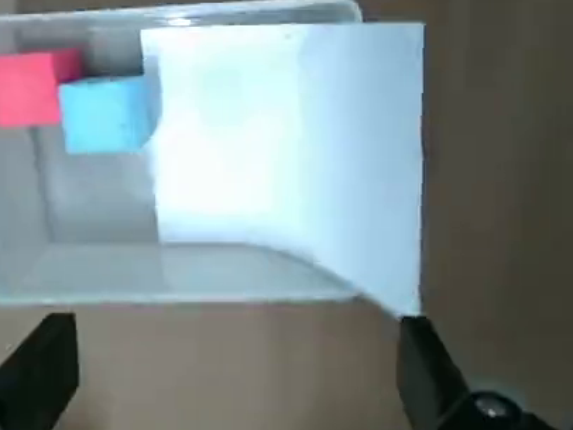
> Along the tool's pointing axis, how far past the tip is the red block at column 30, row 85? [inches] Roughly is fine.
around 12 inches
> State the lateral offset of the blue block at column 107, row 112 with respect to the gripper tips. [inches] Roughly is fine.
left 5 inches
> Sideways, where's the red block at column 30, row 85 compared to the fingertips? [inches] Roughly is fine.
left 8 inches
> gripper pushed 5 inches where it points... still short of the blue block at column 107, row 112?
yes
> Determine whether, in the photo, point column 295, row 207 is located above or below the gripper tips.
above
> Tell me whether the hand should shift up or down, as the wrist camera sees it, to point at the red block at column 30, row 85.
up
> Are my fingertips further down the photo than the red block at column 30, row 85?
yes
